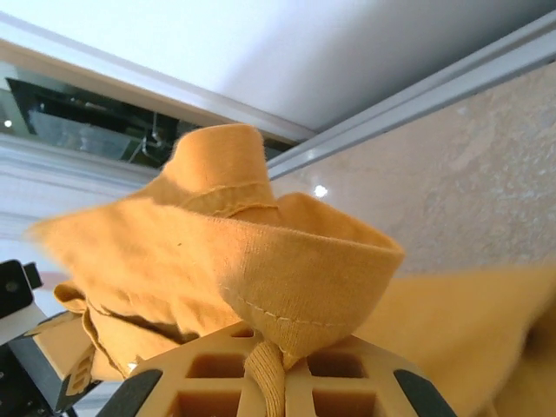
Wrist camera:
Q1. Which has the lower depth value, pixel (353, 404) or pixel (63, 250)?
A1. pixel (353, 404)

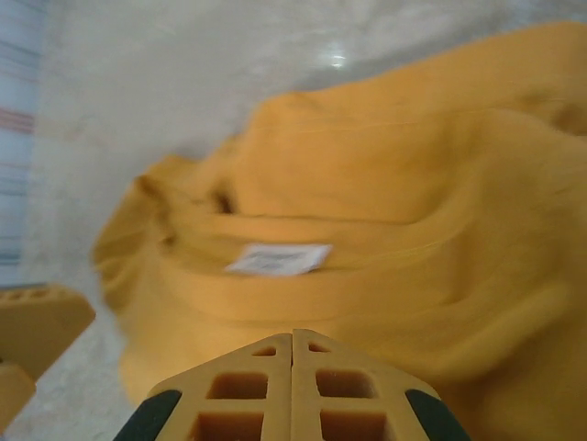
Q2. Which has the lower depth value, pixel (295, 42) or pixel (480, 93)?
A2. pixel (480, 93)

